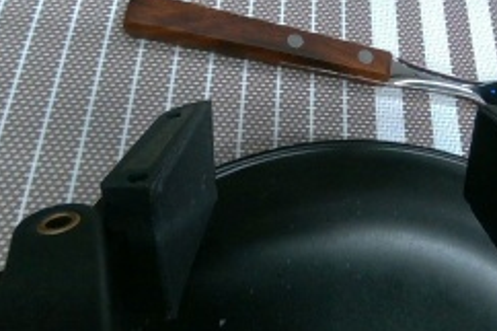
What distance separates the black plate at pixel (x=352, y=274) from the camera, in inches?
4.8in.

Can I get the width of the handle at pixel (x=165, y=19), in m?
0.013m.

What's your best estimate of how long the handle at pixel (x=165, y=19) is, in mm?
97mm.

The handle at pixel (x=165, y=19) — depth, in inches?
6.2in.

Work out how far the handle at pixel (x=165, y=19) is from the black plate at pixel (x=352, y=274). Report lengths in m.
0.106m.

